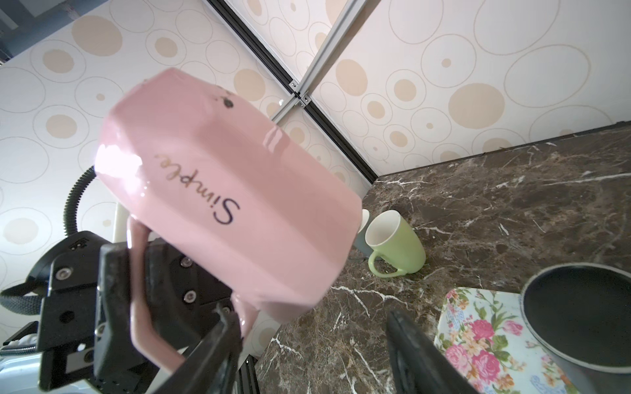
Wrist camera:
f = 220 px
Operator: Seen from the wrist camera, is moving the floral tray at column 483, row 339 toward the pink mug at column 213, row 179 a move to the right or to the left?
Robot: left
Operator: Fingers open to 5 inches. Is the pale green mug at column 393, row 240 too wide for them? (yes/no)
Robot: no
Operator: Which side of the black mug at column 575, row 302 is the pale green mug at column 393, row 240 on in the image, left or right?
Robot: left
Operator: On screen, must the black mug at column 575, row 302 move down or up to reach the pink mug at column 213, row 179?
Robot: up
